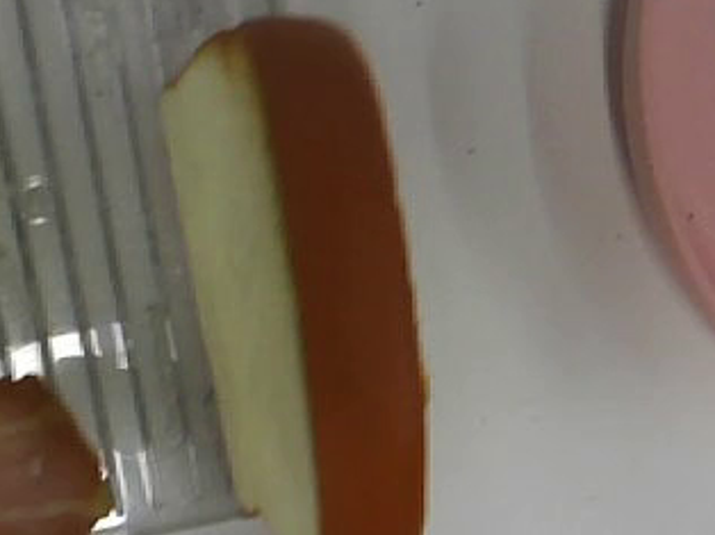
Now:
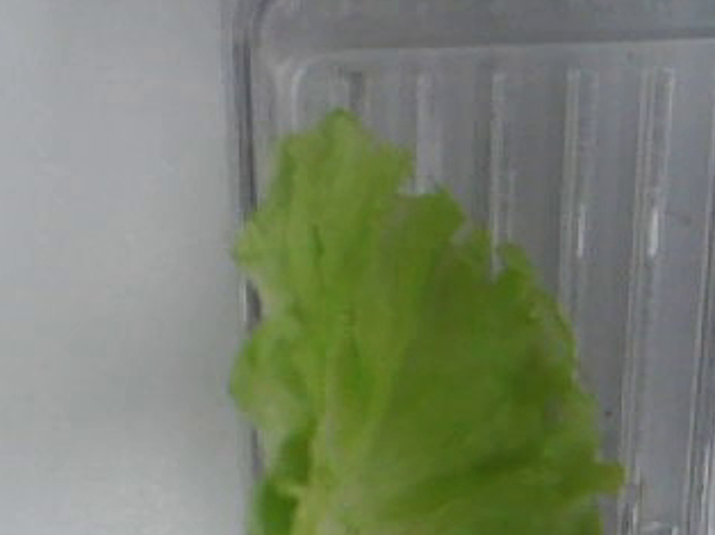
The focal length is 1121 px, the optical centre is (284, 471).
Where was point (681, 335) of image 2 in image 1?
[7, 51]
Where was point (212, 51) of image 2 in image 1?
out of view
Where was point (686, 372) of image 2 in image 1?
[17, 75]
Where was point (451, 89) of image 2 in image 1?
out of view
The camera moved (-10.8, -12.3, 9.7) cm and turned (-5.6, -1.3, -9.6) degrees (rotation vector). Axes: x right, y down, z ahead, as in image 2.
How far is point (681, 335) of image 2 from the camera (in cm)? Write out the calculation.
Match in image 1: (7, 51)
Lens distortion: small
Corrected for the turn = (7, 51) rotated by (5.6, 1.3, 9.6) degrees = (108, -117)
Disparity in x = 108 - 681 = -573 px
Pixels from centre = 108 - 284 = -176 px
Depth = (focal length * move right - pixels from centre * move ahead) / disparity = (1121 * (-10.8) - (-176) * 9.7) / (-573) = (-12106.8 - (-1707.2)) / (-573) = -10399.6 / (-573) = 18.1 cm
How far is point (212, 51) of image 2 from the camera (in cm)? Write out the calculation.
Match in image 1: out of view, so can't triangulate
Depth by eye ~ 16.8 cm
